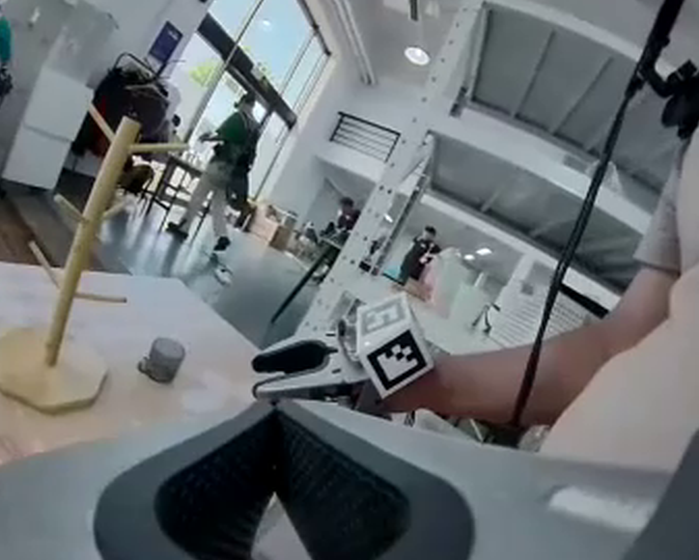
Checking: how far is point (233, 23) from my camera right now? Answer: It's about 129.7 inches away.
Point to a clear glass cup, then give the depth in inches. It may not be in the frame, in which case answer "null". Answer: null
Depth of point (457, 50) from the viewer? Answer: About 26.0 inches from the camera.
